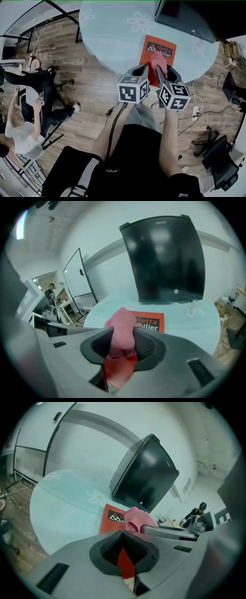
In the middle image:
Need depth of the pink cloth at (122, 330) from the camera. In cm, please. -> Its depth is about 9.4 cm.
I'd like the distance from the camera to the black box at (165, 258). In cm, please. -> The depth is 18.9 cm.
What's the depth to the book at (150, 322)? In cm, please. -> I'd say 17.6 cm.
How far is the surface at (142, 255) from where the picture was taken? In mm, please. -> The surface at (142, 255) sits about 225 mm away.
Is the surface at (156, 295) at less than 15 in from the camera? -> yes
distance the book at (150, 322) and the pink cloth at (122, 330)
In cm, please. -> The distance is about 12.7 cm.
